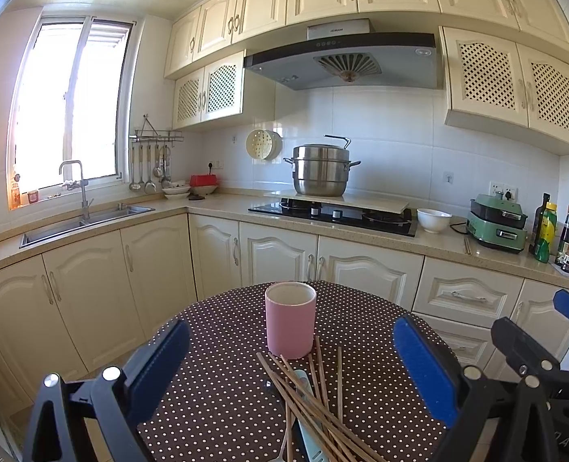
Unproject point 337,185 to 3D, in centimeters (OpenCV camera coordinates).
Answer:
(25.1, -21.9, 115.9)

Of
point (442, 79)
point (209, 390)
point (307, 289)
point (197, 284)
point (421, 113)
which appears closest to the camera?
point (209, 390)

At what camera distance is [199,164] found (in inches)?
79.05

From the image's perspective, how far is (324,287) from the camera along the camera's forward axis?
2.086 ft

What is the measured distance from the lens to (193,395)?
29.0cm

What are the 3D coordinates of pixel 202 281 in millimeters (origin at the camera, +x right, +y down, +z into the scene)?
(-500, 301, 1441)

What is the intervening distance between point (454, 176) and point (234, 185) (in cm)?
153.8

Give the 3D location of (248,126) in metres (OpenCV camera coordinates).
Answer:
(-0.269, -0.778, 1.733)

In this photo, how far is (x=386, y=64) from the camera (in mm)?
906

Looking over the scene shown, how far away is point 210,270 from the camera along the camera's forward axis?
137.0cm

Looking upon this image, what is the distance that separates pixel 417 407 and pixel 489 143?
132.6 centimetres

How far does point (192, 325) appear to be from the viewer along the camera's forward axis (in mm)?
460

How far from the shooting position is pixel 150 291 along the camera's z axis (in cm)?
120.1

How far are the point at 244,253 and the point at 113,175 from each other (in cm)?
119.6

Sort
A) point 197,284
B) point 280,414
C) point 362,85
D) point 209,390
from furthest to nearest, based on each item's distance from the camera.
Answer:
point 197,284
point 362,85
point 209,390
point 280,414

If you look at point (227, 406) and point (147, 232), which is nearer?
point (227, 406)

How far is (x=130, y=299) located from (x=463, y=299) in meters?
1.504

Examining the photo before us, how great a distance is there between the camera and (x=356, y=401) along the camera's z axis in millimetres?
287

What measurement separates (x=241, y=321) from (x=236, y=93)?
4.437 ft

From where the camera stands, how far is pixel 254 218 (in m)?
1.112

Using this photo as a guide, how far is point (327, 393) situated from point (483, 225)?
2.851ft

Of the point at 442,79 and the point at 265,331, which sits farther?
the point at 442,79

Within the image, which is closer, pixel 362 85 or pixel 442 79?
pixel 442 79
